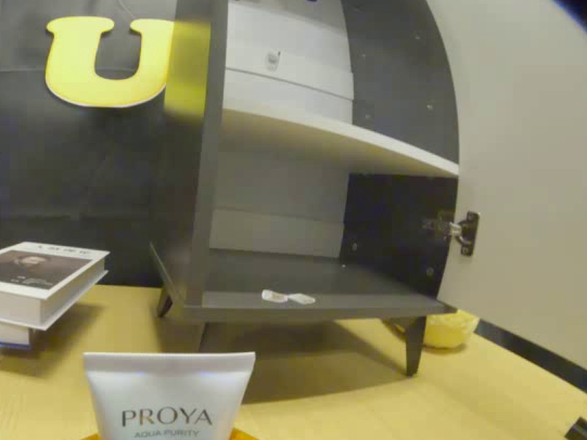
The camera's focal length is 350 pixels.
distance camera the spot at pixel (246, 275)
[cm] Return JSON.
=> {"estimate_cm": 39.3}
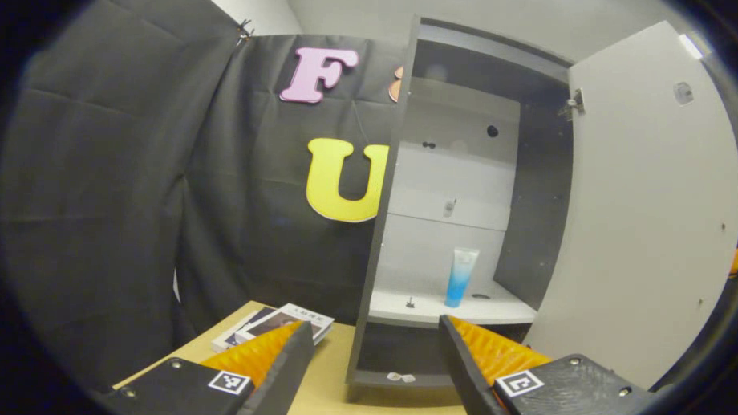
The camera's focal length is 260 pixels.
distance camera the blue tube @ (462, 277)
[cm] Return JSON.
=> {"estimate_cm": 48.6}
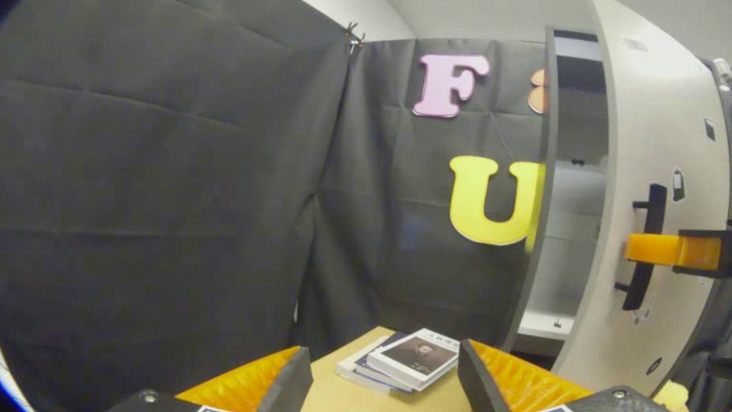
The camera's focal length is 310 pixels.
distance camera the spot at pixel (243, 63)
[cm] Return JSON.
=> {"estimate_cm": 96.8}
